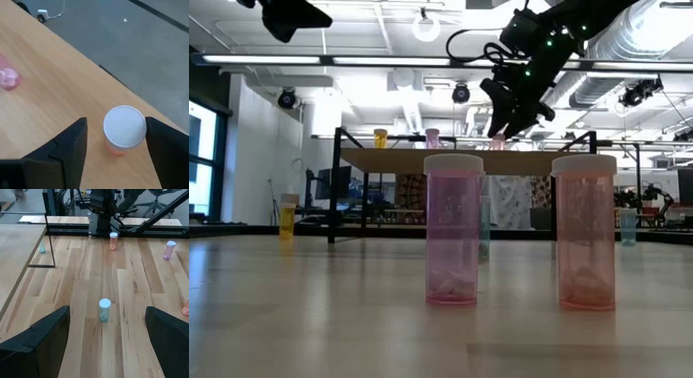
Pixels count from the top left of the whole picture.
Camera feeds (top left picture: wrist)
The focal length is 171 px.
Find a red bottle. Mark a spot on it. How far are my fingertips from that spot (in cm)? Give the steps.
Where the fingertips would meet: pixel (119, 123), depth ≈ 10.9 cm
Red bottle: pixel (124, 129), depth ≈ 9.9 cm
Forward = object depth - fingertip depth = 9.9 - 10.9 = -1.0 cm
Right of the fingertips ≈ 0.2 cm
Down from the fingertips ≈ 0.2 cm
Total distance = √(forward² + right² + down²) = √((-1.0)² + 0.2² + 0.2²) = 1.0 cm
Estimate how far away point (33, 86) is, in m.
0.180
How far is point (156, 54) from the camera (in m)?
1.415
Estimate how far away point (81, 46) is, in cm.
146.2
